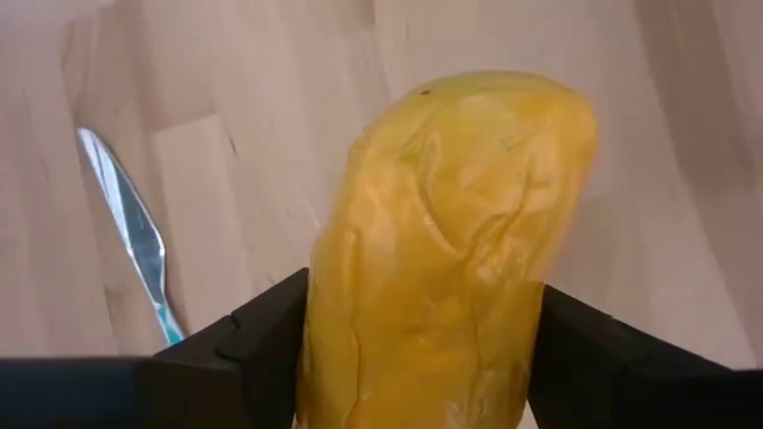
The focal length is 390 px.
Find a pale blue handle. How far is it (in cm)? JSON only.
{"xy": [171, 328], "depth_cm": 20.8}
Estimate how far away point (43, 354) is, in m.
0.227
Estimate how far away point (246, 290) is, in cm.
20.2
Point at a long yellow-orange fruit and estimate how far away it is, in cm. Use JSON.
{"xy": [470, 161], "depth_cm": 7.3}
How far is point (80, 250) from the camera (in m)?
0.222
